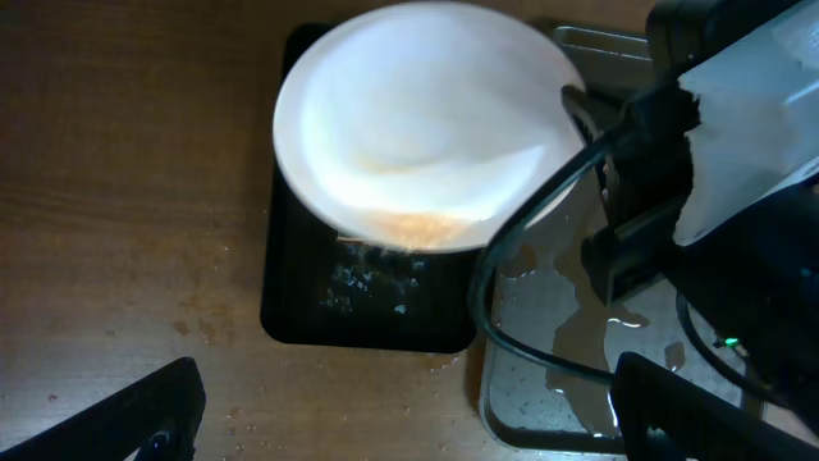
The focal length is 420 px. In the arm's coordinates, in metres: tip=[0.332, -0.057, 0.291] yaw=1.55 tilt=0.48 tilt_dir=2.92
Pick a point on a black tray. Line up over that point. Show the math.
Black tray: at (353, 295)
Going straight down, the gripper lands at: (378, 269)
Offset right in the image ≈ -0.022 m
Offset up in the image ≈ -0.024 m
Image right, in the arm's axes = (cos(yaw), sin(yaw)) = (cos(1.55), sin(1.55)) = (0.021, 1.000)
Image up, in the arm's axes = (-sin(yaw), cos(yaw)) = (-1.000, 0.021)
Move = offset right * image right + offset up * image up = -0.022 * (0.021, 1.000) + (-0.024) * (-1.000, 0.021) = (0.024, -0.023) m
New position = tip + move = (0.332, -0.057) + (0.024, -0.023) = (0.356, -0.080) m
Length of the move = sqrt(0.024^2 + (-0.023)^2) = 0.033 m
Lined up before the move (within 0.02 m)? 0.033 >= 0.02, so no
